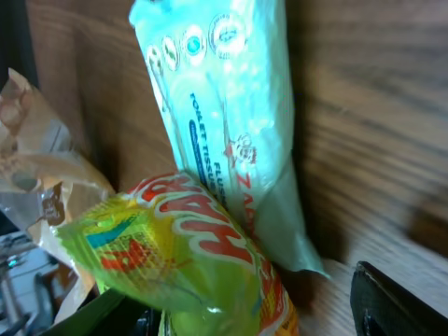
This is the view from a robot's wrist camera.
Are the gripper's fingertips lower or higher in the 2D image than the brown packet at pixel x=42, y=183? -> lower
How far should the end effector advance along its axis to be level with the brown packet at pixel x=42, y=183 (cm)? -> around 10.8 centimeters
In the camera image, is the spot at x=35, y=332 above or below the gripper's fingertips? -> below
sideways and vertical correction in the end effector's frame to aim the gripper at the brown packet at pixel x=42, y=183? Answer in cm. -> left 14.6 centimeters, down 2.4 centimeters
